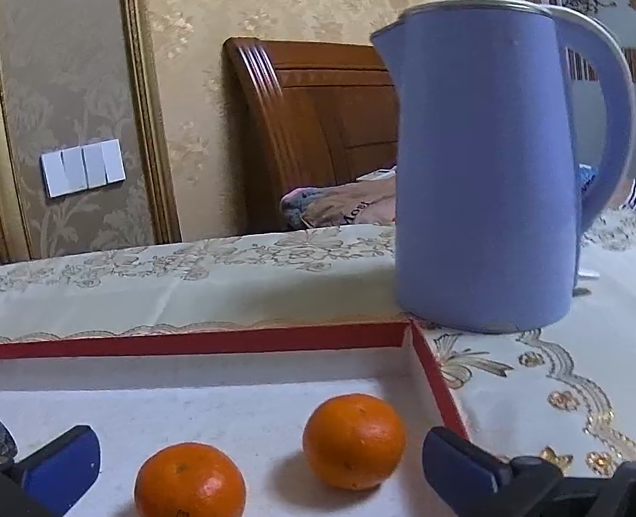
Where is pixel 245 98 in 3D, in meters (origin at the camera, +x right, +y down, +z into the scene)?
(-0.182, -0.424, 1.276)

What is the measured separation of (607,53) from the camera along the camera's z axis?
0.322 m

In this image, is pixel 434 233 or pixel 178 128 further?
pixel 178 128

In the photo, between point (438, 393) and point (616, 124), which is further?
point (616, 124)

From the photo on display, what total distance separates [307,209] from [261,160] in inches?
7.95

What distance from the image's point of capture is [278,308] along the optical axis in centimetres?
40.8

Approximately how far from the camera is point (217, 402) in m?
0.272

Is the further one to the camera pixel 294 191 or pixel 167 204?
pixel 294 191

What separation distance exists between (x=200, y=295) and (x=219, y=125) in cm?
86.8

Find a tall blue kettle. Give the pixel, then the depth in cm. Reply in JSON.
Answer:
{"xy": [484, 169], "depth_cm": 32.4}

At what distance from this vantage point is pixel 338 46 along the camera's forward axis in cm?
142.2

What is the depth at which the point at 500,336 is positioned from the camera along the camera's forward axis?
1.093 feet

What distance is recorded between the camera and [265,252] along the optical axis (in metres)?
0.557

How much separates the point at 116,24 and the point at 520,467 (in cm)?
112.4

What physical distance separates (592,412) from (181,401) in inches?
9.18

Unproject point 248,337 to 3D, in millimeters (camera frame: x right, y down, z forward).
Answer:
(-40, 45, 286)

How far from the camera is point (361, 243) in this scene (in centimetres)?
55.9

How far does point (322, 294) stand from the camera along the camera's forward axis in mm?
428
